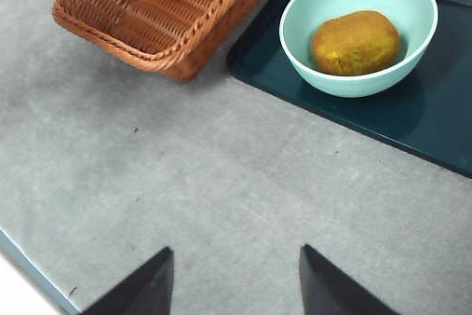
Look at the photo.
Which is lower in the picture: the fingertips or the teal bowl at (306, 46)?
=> the fingertips
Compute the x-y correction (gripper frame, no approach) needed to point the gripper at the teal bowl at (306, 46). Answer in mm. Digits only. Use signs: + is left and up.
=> (-64, 31)
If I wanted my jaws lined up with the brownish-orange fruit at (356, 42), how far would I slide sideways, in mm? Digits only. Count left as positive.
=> -97
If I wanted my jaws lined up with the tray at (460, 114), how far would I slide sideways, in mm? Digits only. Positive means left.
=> -178
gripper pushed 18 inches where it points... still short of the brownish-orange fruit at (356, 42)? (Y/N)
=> N
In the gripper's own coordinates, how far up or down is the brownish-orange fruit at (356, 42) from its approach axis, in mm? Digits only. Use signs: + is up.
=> 37
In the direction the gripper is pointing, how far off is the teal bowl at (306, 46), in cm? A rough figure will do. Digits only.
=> 28
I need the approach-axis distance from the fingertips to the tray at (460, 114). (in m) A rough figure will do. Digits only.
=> 0.22
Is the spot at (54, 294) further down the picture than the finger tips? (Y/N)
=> Y
